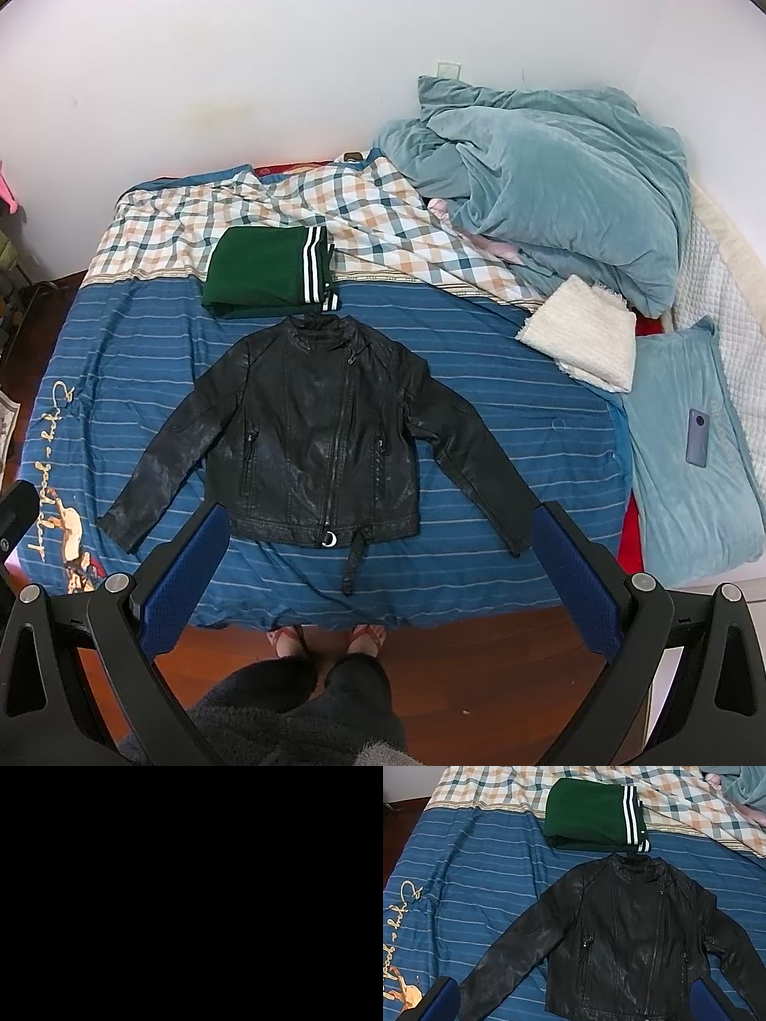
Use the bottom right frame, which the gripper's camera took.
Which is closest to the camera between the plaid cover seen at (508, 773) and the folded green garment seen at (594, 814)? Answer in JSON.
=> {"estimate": "folded green garment"}
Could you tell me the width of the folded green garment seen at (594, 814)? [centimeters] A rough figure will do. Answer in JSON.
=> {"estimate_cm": 32}
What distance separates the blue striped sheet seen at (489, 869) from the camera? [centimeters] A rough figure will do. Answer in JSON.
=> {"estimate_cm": 84}
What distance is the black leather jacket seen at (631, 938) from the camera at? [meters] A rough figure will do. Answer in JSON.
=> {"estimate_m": 0.71}
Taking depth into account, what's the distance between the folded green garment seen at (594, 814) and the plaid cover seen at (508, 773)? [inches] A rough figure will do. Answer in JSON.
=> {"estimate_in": 19}
